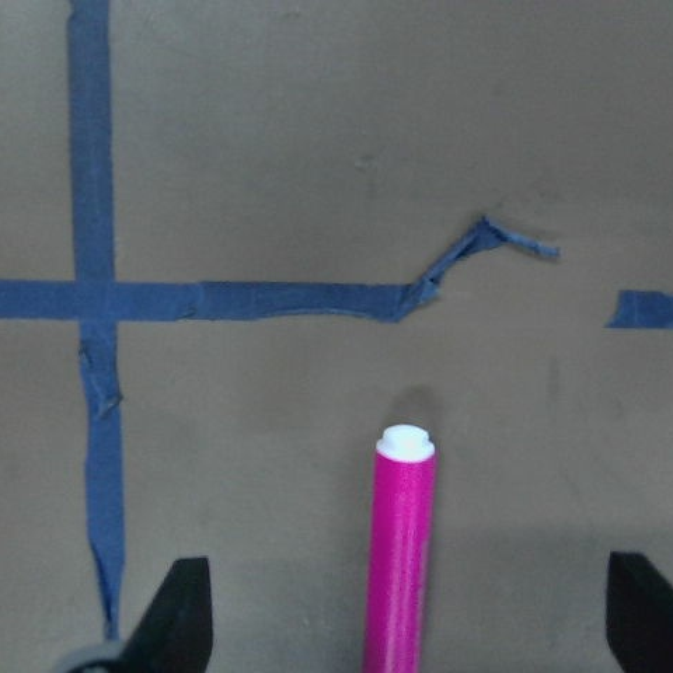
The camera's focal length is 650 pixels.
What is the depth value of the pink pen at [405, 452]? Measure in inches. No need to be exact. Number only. 6
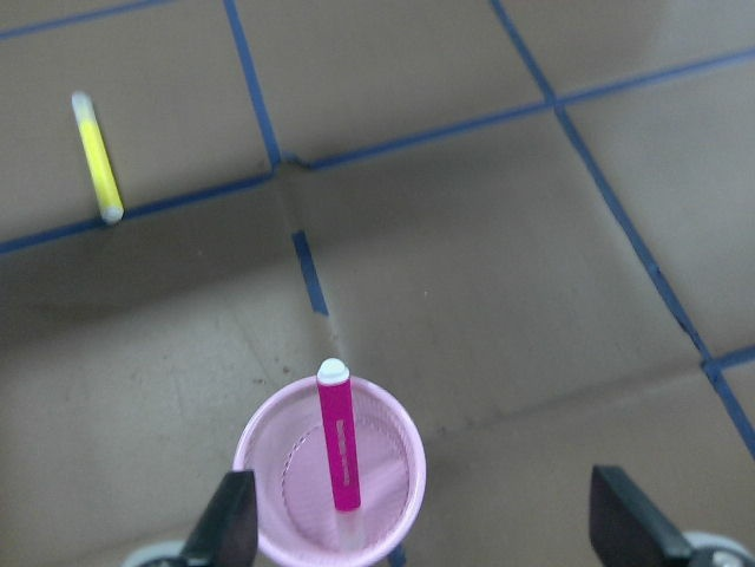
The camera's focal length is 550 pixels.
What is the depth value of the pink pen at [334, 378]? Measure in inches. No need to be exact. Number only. 10
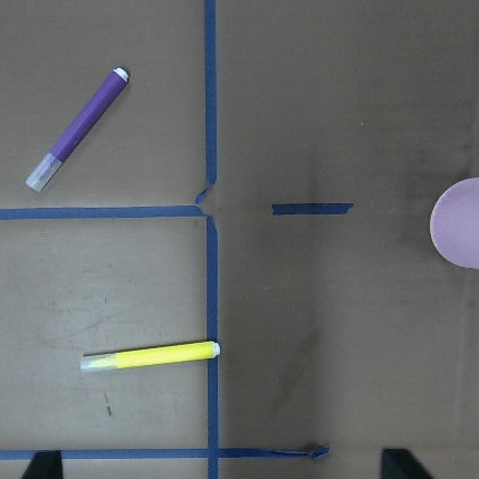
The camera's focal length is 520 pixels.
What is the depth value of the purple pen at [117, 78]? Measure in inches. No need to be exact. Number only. 18
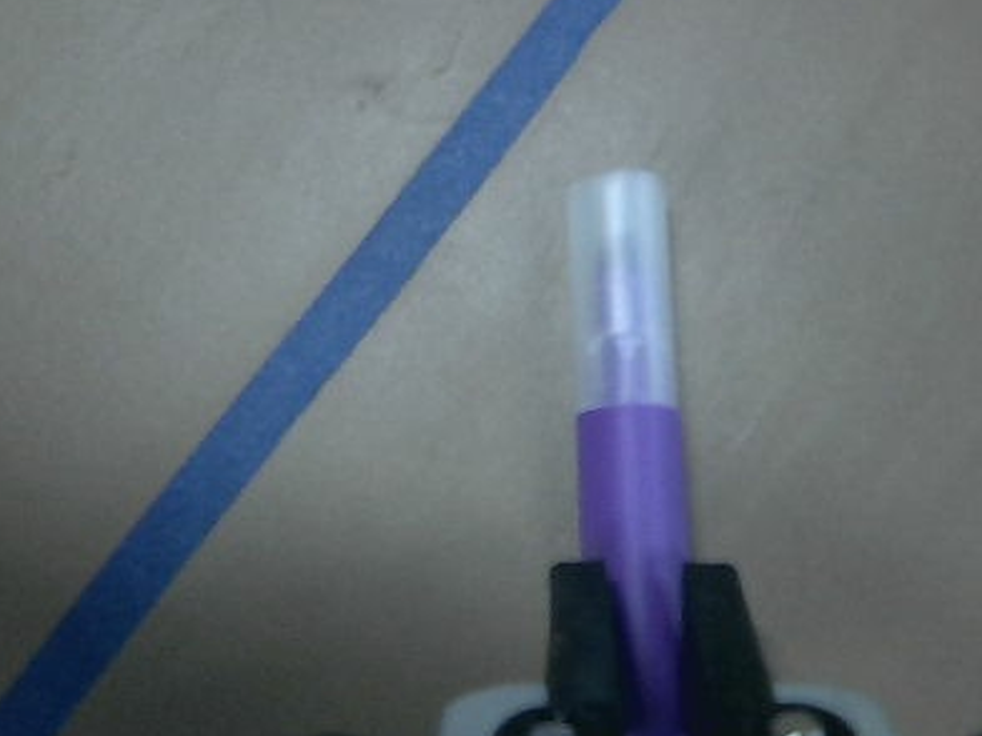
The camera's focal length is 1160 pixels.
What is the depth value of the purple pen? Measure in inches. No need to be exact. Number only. 6
